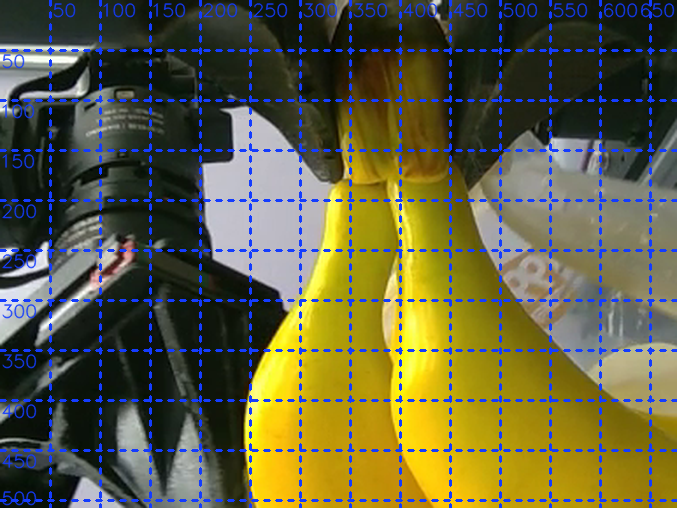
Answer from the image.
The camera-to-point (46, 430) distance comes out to twenty-two centimetres.
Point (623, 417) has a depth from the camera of eleven centimetres.
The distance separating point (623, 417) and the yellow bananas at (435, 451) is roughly three centimetres.
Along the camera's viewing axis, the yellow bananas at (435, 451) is eleven centimetres out.
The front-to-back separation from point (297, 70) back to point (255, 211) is seventy-three centimetres.
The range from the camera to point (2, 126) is twenty-seven centimetres.
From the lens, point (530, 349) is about eleven centimetres away.
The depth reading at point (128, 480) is twenty centimetres.
